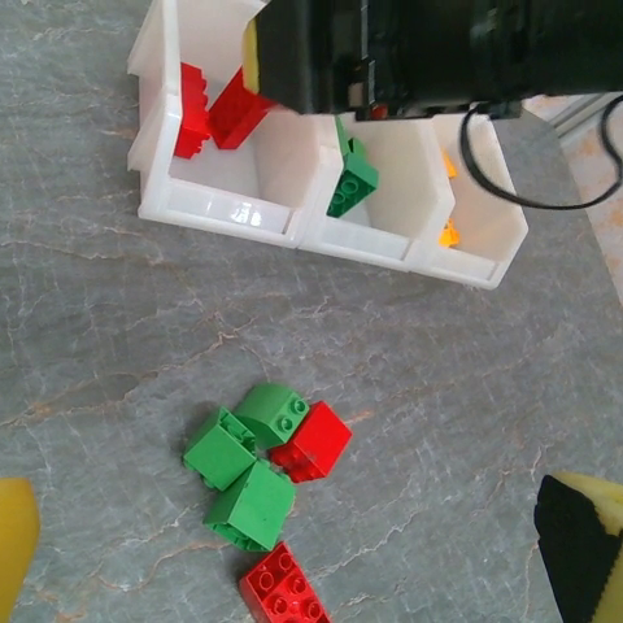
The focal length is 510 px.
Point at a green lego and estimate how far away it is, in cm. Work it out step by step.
Location: (247, 515)
Endpoints: (232, 541), (278, 474)
Apparent size = √((278 − 232)² + (541 − 474)²) = 81 px
Physical size ≈ 4.8 cm
Distance = focal length × physical size ÷ apparent size = 510 × 4.8 ÷ 81 = 30.2 cm
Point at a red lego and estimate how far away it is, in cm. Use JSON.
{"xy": [275, 589], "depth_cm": 28.3}
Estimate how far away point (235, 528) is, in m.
0.28
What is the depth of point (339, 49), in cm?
22.0
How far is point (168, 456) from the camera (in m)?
0.30
